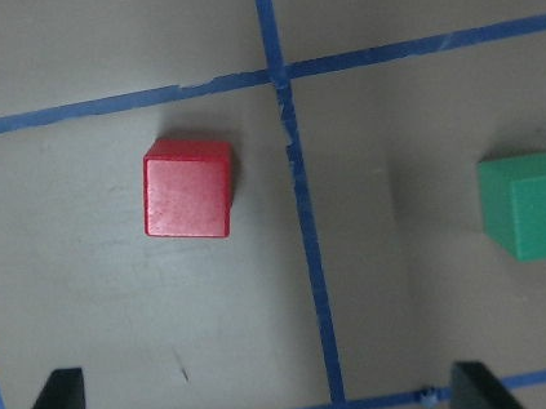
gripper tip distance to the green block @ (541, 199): 10 in
